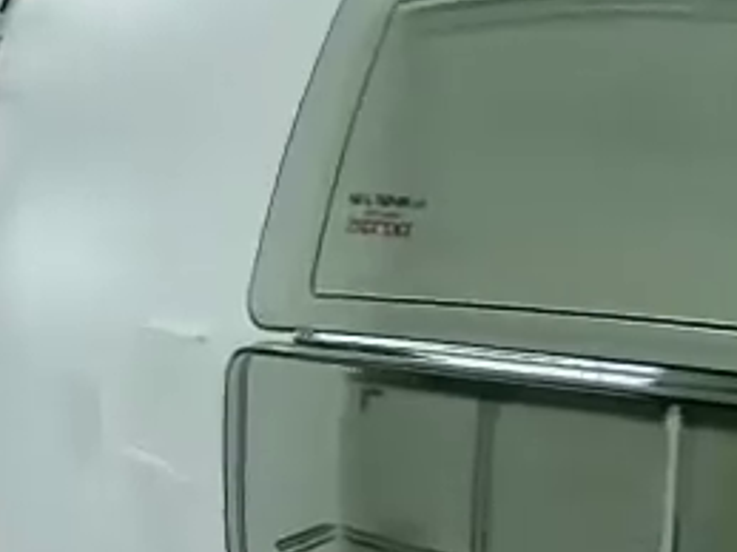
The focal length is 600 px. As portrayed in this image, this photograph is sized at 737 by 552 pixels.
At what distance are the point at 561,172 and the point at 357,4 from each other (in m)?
0.091

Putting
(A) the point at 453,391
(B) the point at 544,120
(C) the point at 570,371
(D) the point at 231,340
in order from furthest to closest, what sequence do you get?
(D) the point at 231,340 > (A) the point at 453,391 > (B) the point at 544,120 > (C) the point at 570,371

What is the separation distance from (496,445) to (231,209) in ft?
0.461

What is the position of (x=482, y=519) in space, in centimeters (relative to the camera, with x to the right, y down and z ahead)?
(2.9, 6.7, 15.5)

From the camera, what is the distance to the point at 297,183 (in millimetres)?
167

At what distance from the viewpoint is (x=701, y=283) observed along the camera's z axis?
0.110 meters

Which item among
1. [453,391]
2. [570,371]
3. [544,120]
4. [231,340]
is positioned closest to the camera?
[570,371]

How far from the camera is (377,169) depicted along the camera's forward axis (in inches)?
6.36

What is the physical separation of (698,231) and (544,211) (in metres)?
0.036

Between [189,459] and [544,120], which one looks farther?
[189,459]

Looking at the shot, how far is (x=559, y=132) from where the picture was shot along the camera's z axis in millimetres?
138

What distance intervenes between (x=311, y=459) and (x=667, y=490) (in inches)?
4.05

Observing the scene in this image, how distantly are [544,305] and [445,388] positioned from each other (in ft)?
0.165

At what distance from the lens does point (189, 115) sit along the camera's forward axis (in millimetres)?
268

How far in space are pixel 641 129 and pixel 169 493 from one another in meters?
0.227

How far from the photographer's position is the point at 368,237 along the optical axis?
15.7cm

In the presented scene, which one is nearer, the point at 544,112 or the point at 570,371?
the point at 570,371

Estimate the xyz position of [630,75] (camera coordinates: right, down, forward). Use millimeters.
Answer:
(59, -51, 132)

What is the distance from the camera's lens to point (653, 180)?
12.3 cm

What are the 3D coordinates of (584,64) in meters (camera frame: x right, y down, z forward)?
(0.050, -0.055, 0.139)

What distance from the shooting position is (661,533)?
0.124m

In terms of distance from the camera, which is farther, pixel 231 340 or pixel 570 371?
pixel 231 340

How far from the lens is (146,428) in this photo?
254 mm
